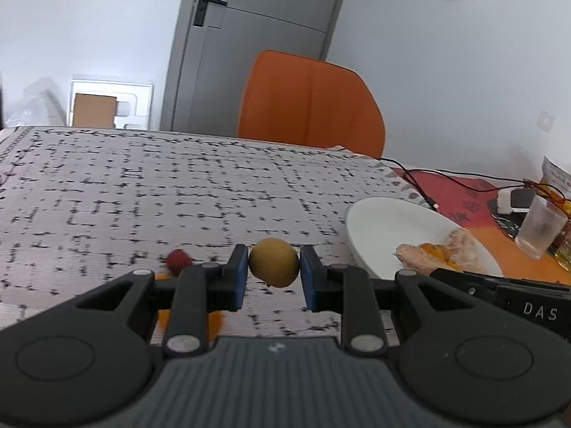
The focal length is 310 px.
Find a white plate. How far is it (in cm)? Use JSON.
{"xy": [380, 224], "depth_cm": 36.1}
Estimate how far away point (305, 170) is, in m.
0.489
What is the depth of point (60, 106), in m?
1.405
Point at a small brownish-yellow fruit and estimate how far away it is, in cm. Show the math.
Position in the image: (273, 260)
Edges: (262, 280), (287, 243)
Apparent size = sqrt((287 - 262)^2 + (280 - 243)^2) = 45 px
True size ≈ 2.0 cm
Depth = focal length * true size / apparent size = 310 * 2.0 / 45 = 13.8 cm
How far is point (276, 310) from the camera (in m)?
0.235
